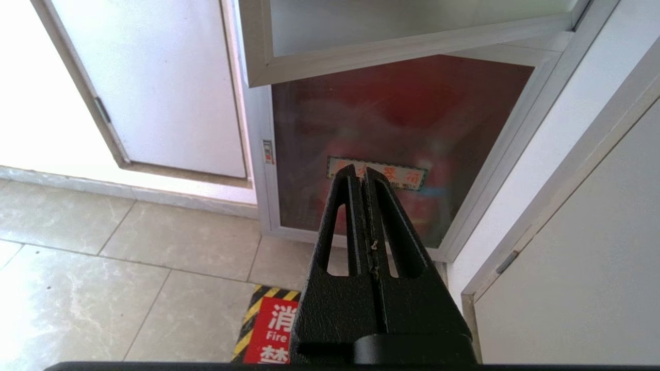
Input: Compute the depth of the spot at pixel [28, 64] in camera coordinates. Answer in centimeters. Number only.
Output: 107.0
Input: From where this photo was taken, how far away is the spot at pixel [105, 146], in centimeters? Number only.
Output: 129.0
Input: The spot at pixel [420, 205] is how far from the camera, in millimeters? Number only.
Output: 1026
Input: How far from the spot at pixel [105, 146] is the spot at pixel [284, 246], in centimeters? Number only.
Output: 80.0
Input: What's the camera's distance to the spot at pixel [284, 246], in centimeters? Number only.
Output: 138.7
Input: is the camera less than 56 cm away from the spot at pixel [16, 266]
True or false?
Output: False.
